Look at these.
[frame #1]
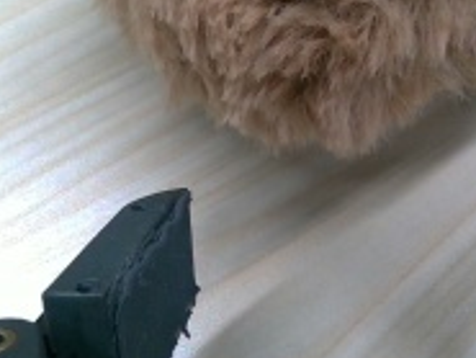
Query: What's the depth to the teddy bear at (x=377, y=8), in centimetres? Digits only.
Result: 9.1
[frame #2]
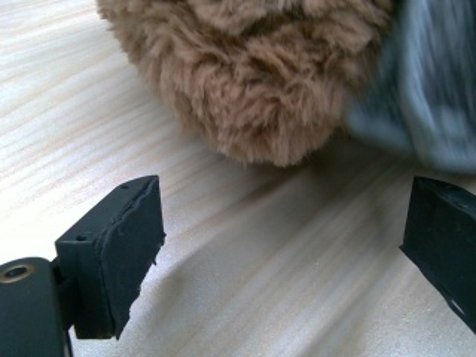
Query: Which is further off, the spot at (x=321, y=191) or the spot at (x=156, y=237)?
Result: spot at (x=321, y=191)
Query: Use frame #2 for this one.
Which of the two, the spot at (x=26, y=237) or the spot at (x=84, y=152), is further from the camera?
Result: spot at (x=84, y=152)
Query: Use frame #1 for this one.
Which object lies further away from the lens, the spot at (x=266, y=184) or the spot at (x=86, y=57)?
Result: spot at (x=86, y=57)
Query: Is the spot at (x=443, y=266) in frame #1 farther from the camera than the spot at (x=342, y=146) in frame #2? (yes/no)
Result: no
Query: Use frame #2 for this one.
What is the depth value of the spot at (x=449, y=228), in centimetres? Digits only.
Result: 7.3
